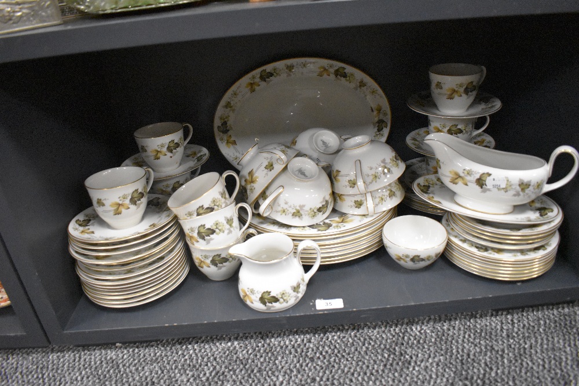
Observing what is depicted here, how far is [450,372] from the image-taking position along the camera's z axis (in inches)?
32.1

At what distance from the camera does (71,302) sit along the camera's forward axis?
36.8 inches

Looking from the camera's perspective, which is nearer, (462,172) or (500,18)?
(462,172)

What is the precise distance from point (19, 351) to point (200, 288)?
39 centimetres

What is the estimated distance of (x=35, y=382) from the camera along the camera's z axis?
2.84 ft

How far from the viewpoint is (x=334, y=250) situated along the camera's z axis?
954 mm

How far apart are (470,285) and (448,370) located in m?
0.18

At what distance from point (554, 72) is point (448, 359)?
1.99 ft

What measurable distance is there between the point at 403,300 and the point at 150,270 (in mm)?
506

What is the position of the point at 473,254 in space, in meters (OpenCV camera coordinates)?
(0.37, 0.12, 0.91)

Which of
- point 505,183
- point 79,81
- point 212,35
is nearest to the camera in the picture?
point 212,35

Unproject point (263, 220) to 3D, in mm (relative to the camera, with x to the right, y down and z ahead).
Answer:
(-58, 61, 991)

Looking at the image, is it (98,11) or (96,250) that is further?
(96,250)

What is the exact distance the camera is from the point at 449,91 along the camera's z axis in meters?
0.94

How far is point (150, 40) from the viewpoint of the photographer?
68 centimetres

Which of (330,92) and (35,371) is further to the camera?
(330,92)

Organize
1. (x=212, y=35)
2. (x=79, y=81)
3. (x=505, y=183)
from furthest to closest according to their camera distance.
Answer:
(x=79, y=81), (x=505, y=183), (x=212, y=35)

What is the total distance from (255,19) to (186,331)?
59cm

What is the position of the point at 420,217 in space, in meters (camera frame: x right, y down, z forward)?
(0.29, 0.05, 1.01)

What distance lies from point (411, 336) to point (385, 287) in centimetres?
11

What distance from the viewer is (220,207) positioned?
0.91 meters

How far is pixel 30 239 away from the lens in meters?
0.82

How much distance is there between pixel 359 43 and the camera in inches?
43.3
